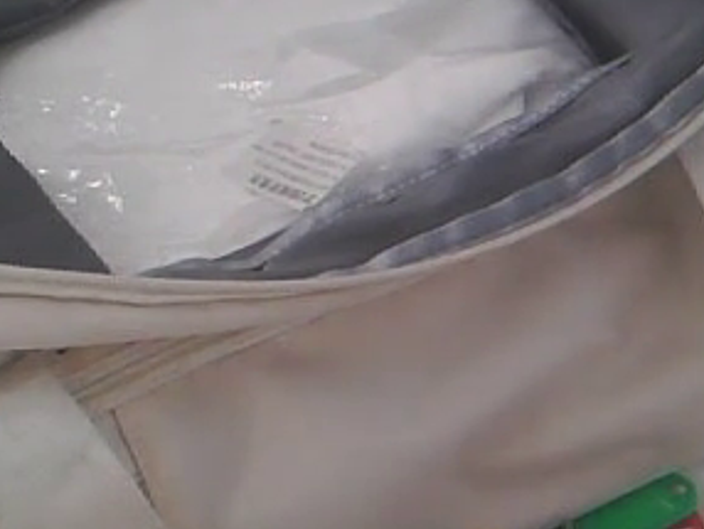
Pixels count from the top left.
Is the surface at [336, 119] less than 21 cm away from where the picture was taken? no
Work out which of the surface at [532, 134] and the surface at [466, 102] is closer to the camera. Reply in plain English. The surface at [532, 134] sits closer.
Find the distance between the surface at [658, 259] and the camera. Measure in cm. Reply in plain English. Estimated at 37.0 cm.
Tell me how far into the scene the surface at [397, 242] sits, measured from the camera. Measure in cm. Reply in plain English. 33.4 cm from the camera.
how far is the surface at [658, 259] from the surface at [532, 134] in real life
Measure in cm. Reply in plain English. Around 5.7 cm.
